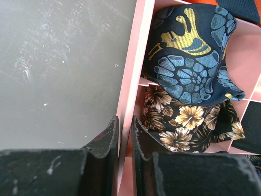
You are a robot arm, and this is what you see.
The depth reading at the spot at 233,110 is 17.5cm.
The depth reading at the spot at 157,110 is 17.5cm.
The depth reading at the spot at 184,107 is 17.0cm.
